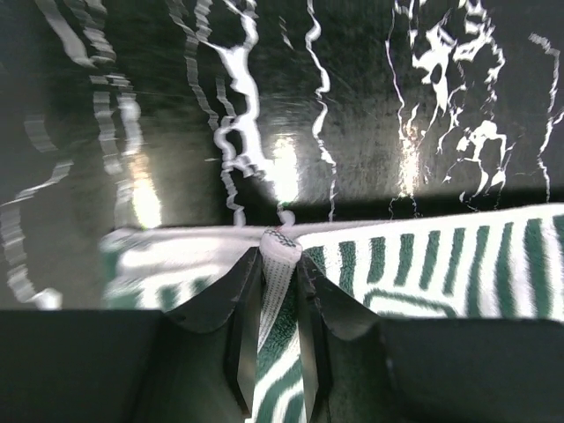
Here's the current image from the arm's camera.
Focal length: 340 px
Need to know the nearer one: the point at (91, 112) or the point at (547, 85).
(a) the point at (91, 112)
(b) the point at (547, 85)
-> (a)
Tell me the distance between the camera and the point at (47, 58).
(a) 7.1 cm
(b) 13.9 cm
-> (b)
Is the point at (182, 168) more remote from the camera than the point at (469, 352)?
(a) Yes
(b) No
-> (a)
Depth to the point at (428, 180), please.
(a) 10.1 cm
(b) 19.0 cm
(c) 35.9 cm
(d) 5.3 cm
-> (b)
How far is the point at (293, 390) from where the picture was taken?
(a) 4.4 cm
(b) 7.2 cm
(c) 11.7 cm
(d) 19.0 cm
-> (d)
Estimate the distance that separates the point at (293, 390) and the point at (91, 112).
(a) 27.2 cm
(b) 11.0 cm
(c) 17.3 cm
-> (c)
